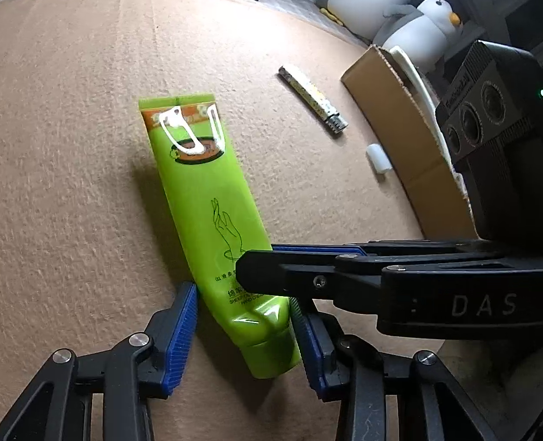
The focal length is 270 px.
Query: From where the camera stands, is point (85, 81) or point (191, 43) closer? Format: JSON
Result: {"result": "point (85, 81)"}
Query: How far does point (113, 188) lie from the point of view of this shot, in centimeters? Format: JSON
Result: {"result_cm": 12.2}
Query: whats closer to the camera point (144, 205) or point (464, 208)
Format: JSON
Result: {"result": "point (144, 205)"}
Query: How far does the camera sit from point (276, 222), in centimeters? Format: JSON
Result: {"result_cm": 16.9}
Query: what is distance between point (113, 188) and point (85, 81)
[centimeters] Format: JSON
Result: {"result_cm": 8.5}
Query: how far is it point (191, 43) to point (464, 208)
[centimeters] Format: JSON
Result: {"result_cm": 29.7}
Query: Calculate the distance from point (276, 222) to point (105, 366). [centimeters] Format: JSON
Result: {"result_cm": 12.9}
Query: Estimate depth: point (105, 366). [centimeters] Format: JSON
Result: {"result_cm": 5.6}
